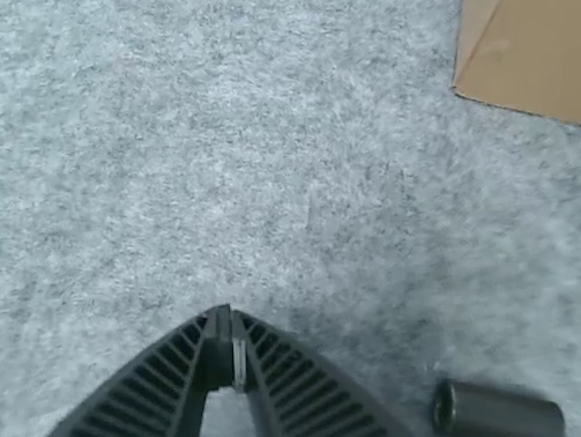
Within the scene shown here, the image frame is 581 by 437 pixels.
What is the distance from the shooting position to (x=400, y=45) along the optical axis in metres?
0.248

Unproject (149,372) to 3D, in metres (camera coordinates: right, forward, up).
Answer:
(-0.028, 0.101, -0.030)

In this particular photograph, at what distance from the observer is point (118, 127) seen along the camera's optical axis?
0.210 m

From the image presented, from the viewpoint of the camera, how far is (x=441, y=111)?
23.1 cm

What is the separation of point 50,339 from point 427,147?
0.531 ft

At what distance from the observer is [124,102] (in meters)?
0.216

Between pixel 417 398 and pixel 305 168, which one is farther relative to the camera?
pixel 305 168

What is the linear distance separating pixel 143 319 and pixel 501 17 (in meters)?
0.169

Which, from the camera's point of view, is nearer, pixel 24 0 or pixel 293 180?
pixel 293 180

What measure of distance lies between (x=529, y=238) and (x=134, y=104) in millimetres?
166

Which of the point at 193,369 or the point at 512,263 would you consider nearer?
the point at 193,369

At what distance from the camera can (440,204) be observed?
20.8cm

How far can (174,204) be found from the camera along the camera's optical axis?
0.644 feet

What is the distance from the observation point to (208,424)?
0.527ft

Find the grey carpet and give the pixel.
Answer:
(127, 128)

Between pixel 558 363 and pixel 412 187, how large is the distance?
8.0 cm

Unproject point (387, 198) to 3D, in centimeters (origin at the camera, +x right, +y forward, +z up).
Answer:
(3.8, 20.7, 0.8)

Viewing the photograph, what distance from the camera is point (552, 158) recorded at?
22.4 cm
